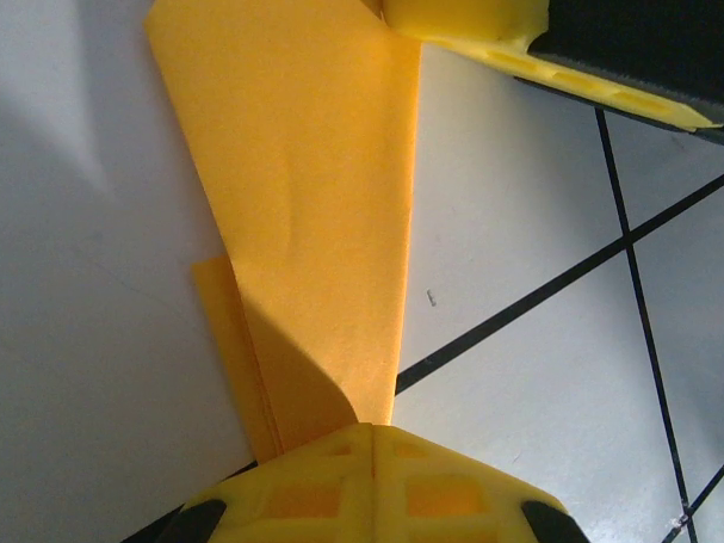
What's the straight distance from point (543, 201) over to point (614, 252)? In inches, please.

Around 1.3 inches.

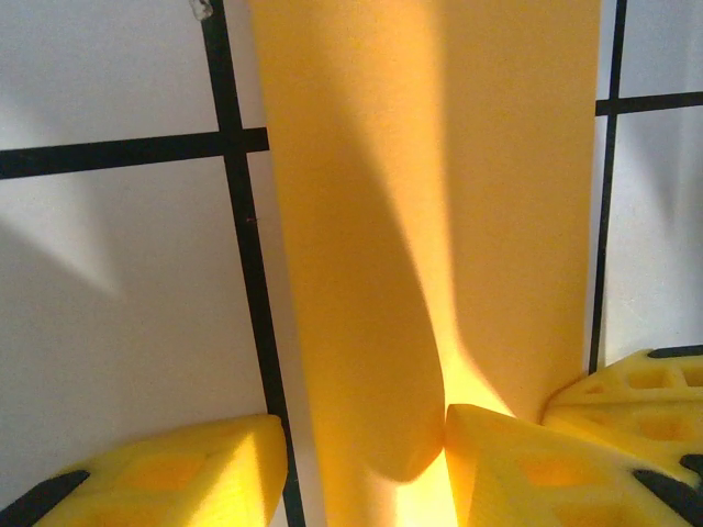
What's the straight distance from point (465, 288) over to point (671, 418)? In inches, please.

Around 2.4 inches.

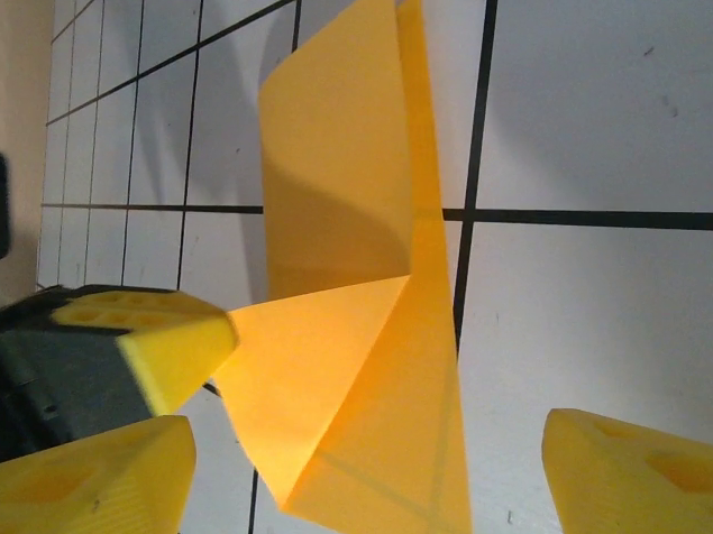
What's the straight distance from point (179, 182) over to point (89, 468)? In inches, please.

Around 9.5 inches.

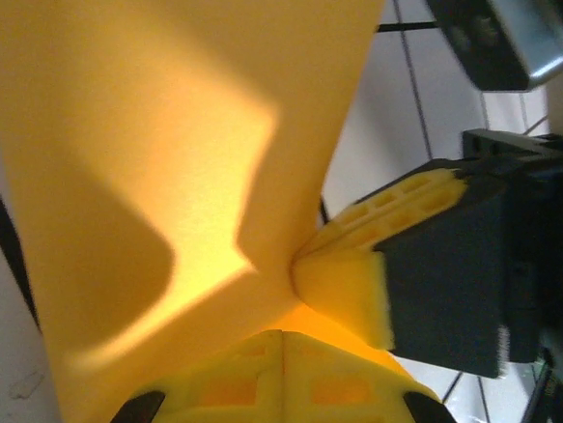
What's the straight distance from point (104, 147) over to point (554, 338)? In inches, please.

Around 5.4 inches.

